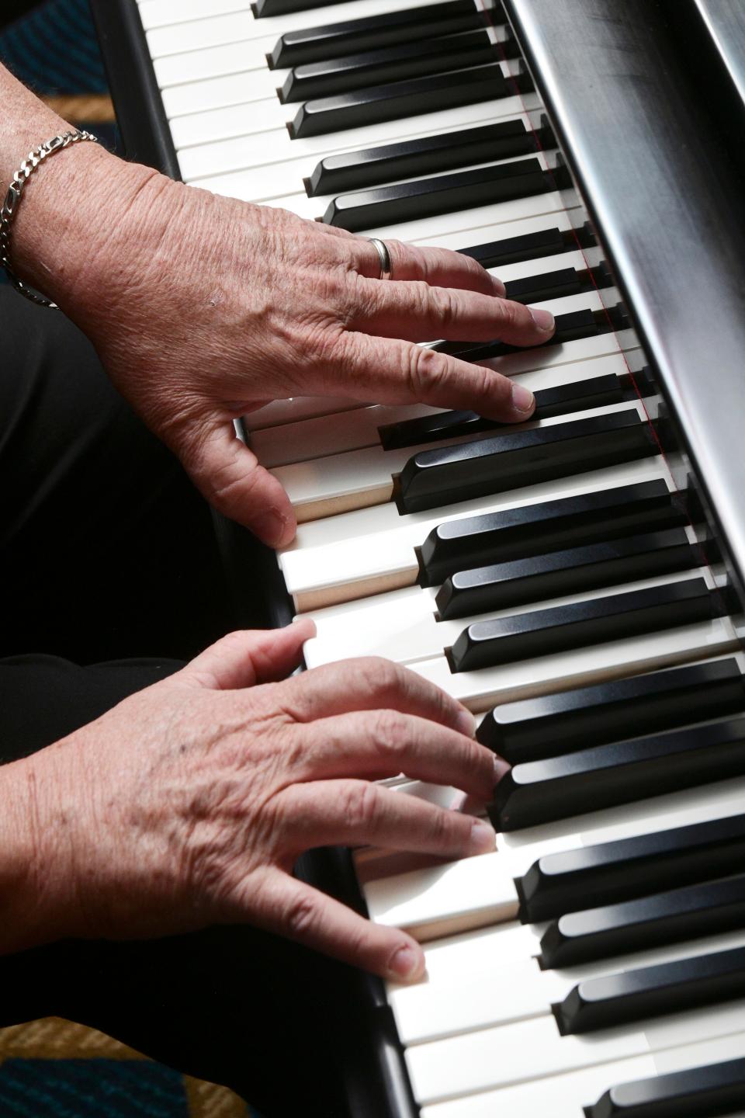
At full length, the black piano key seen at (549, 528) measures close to 9.3 centimetres.
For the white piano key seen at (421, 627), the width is 2.3 centimetres.
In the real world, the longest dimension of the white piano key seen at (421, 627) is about 14.0 centimetres.
